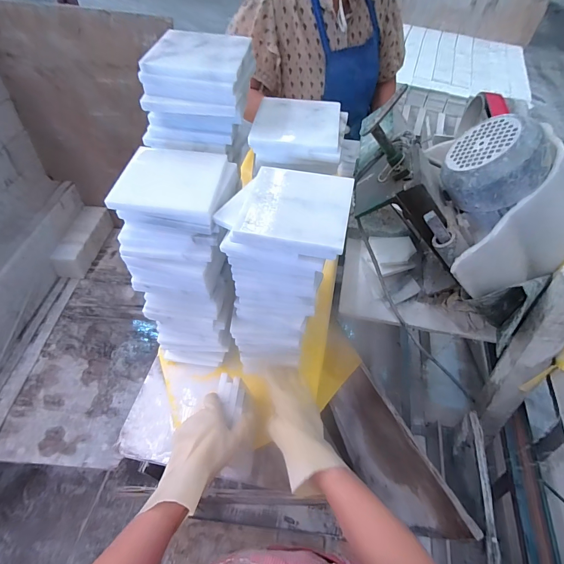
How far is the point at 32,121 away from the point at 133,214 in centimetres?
139.0

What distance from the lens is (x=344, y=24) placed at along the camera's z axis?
81.1 cm

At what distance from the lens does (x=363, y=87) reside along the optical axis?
930 mm

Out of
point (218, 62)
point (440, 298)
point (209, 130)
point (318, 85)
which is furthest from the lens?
point (318, 85)

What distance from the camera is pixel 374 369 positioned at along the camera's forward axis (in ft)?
4.648

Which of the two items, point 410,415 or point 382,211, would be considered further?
point 410,415

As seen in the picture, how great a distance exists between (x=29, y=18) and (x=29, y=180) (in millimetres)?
579

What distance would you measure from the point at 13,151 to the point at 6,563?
1.432m

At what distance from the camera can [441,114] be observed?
5.875ft

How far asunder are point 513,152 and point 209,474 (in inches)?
24.07

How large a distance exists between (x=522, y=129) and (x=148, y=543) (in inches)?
28.59

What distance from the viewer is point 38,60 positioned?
3.981 feet

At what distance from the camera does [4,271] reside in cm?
119.8

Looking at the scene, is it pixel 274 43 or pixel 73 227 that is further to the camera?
pixel 73 227

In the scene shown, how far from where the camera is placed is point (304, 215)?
0.306 metres

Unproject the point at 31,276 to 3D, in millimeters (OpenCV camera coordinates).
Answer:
(-953, -18, 1291)

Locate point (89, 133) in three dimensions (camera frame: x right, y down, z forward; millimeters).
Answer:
(-737, -567, 1312)

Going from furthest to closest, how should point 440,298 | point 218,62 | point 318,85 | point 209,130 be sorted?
point 318,85
point 440,298
point 209,130
point 218,62

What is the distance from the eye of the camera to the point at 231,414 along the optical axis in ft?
1.514

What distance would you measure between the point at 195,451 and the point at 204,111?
15.46 inches

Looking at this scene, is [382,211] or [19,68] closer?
[382,211]

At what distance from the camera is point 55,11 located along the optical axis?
108.8 cm

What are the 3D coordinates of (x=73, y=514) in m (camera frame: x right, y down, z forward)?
(-0.706, 0.793, 1.112)
